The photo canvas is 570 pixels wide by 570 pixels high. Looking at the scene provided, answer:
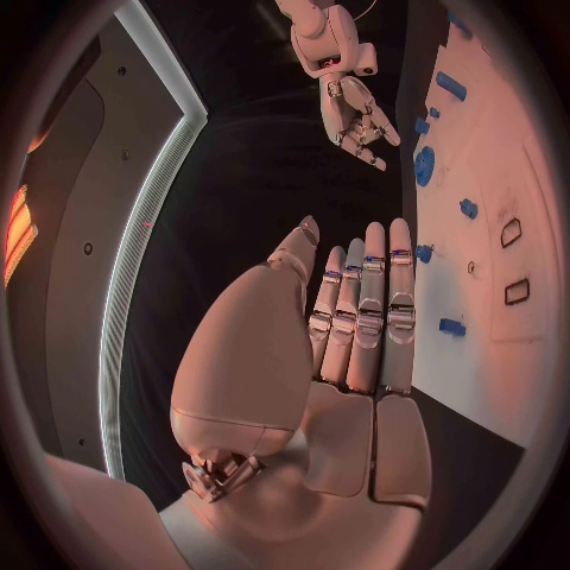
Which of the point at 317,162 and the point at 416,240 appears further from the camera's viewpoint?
the point at 317,162

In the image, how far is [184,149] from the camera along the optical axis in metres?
1.04

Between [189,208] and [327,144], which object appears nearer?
[327,144]

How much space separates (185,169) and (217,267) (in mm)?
914

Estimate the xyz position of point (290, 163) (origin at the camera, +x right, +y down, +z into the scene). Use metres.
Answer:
(0.006, -0.464, 0.689)

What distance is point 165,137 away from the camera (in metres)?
0.89

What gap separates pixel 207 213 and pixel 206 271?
0.930 feet

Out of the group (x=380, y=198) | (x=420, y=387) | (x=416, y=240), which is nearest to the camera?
(x=420, y=387)

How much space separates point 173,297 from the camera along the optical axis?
0.72 m

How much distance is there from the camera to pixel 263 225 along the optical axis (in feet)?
2.12

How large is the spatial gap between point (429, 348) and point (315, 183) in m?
0.62

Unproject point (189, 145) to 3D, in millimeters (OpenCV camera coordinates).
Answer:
(-884, -995, 1070)

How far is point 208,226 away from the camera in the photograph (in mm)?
750

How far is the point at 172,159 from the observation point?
0.98m

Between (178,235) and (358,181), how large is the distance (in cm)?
97.3

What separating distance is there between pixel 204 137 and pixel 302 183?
44.36 inches

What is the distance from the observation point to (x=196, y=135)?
1105mm

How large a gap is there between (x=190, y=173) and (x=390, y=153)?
1.27 meters

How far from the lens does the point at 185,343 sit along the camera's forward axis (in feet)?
2.10

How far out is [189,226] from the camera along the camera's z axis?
0.80m

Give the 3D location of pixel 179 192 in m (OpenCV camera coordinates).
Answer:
(-0.784, -0.532, 0.937)

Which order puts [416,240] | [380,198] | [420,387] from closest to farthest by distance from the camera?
[420,387] → [416,240] → [380,198]
